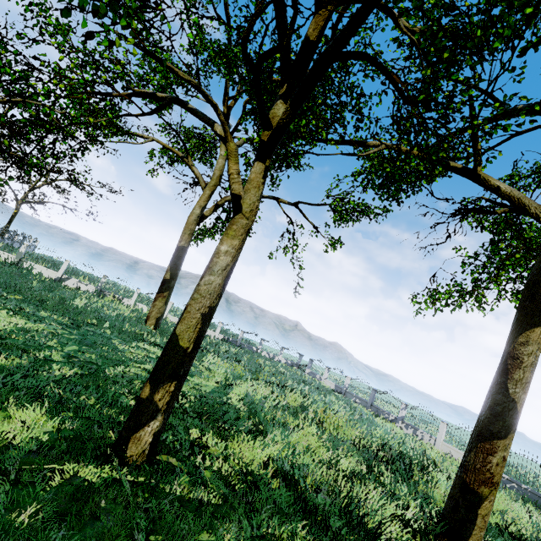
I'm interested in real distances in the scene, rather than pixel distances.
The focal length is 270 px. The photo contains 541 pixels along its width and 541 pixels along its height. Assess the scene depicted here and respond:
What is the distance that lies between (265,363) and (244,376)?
415 inches

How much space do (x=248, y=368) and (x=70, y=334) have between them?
38.2ft

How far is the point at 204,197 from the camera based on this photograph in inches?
846

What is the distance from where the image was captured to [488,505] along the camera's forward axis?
22.1 ft

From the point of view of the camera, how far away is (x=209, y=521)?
14.6 ft

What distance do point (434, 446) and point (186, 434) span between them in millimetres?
20079

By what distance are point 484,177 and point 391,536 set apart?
38.0 feet

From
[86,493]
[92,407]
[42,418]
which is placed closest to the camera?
[86,493]

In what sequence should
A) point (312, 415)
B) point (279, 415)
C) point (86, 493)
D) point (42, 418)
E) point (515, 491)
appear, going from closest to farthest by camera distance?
point (86, 493)
point (42, 418)
point (279, 415)
point (312, 415)
point (515, 491)

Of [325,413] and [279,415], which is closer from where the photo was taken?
[279,415]

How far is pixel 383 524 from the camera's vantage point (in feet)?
19.5

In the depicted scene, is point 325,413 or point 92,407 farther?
point 325,413

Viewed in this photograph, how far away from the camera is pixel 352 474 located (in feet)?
26.9

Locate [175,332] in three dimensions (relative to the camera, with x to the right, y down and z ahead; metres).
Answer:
(-2.16, 1.41, 6.14)

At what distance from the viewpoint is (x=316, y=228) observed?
27.1 metres

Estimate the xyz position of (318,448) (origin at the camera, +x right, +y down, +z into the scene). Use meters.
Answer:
(1.69, 6.30, 9.57)

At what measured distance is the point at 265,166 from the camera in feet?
25.4

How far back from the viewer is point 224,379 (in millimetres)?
14914

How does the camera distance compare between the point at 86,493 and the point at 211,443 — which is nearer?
the point at 86,493

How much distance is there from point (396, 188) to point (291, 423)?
33.5 ft

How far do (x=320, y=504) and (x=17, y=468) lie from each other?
5.75m

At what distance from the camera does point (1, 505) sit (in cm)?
349

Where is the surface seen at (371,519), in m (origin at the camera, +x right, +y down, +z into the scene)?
(2.52, 6.21, 6.75)
